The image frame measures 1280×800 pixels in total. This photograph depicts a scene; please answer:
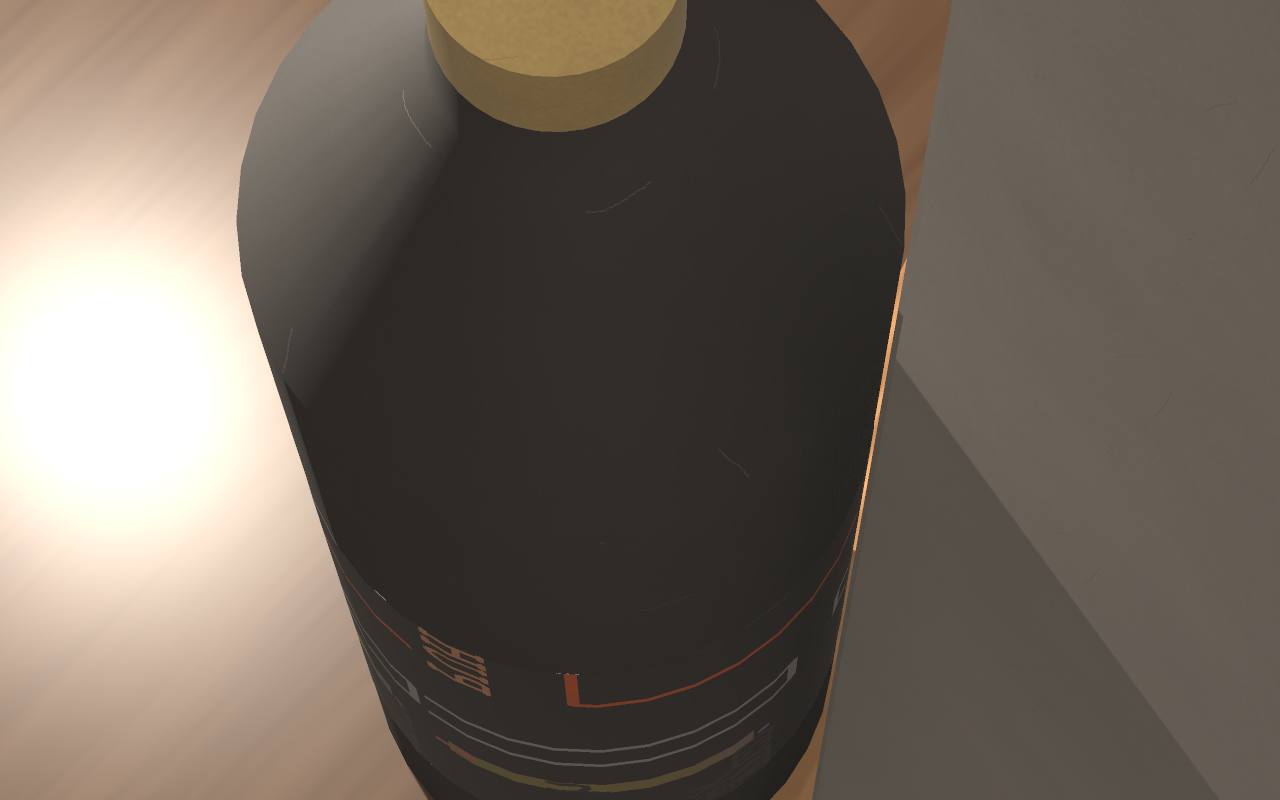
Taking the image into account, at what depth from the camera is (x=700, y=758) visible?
60.9cm

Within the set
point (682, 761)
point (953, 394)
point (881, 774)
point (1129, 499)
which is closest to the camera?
point (1129, 499)

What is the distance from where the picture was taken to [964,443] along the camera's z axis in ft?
1.298

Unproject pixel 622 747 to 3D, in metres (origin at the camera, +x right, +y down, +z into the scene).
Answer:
(-0.003, 0.056, 0.585)

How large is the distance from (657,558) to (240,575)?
23.6cm

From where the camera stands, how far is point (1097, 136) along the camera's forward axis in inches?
11.83

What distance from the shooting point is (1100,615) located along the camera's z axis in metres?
0.391

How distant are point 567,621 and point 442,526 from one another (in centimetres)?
4.0

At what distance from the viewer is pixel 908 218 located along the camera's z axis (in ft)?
2.382

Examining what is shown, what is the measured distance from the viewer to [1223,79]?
27.0 cm

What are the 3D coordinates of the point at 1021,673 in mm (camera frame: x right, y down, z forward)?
(46, 33, 438)

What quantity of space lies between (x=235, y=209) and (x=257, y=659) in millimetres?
93

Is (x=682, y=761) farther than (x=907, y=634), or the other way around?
(x=682, y=761)

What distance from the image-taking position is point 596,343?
0.442 metres

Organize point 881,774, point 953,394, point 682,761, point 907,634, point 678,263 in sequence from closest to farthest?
point 953,394 < point 678,263 < point 907,634 < point 881,774 < point 682,761

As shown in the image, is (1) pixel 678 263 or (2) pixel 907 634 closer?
(1) pixel 678 263

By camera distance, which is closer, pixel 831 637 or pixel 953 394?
pixel 953 394

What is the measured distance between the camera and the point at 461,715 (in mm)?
585

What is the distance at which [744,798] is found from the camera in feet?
2.181

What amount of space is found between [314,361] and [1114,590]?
0.126 metres

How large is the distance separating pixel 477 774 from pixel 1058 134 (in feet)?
1.101

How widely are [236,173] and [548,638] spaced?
0.237 m

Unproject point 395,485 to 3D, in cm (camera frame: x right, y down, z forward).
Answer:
(-3.1, 1.1, 46.7)
